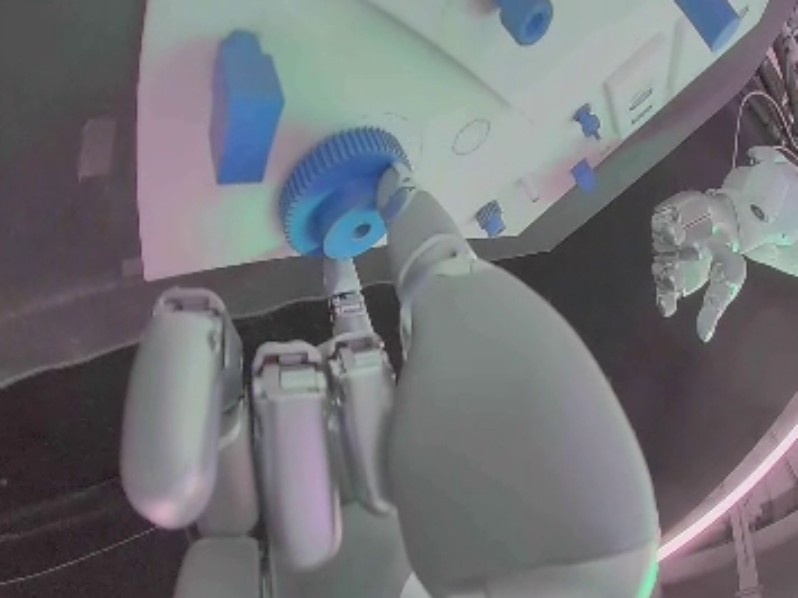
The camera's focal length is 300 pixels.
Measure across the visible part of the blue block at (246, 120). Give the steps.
True size ≈ 3.2 cm
Opposite edges: (243, 184), (251, 31)
Size in pixels = √((251 − 243)² + (184 − 31)²) = 153 px
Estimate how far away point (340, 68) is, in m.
0.08
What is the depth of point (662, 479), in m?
0.85
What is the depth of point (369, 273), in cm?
24.3
